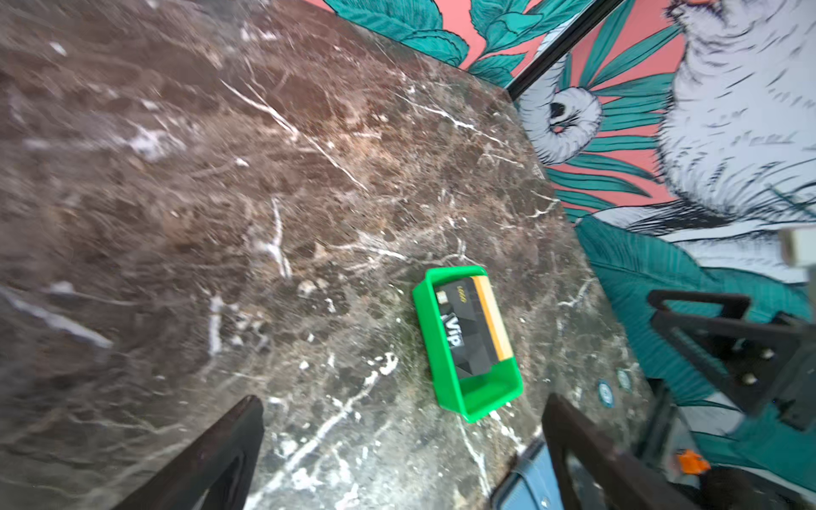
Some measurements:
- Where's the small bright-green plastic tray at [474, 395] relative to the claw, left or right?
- Right
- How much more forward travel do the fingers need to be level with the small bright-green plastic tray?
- 5.3 inches
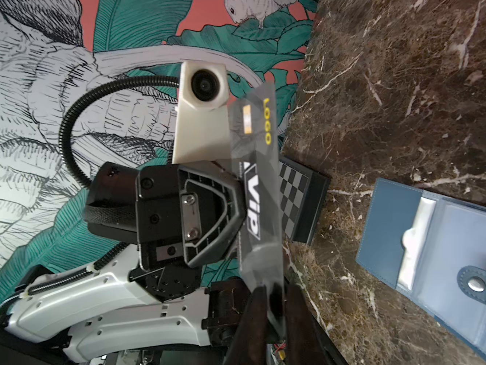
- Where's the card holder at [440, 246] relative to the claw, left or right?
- Right
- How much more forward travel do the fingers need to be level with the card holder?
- 4.2 inches
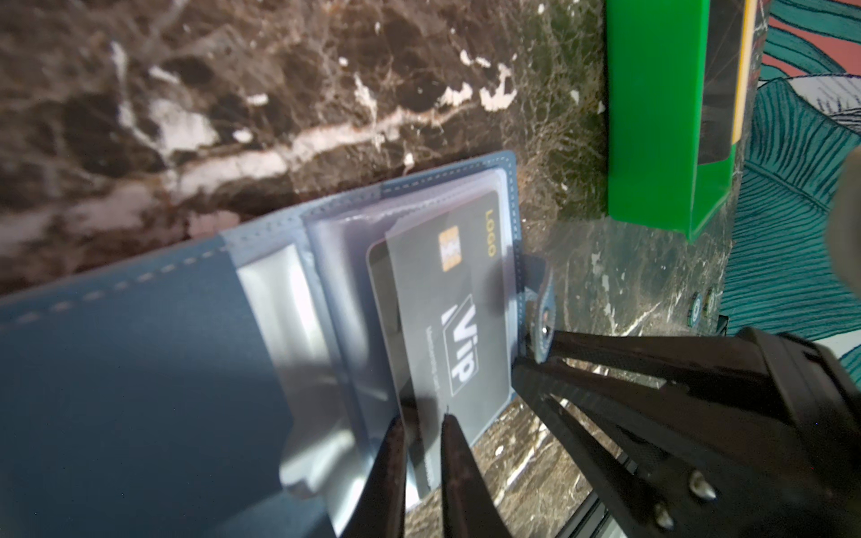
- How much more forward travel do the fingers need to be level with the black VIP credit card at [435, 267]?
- 0.7 inches
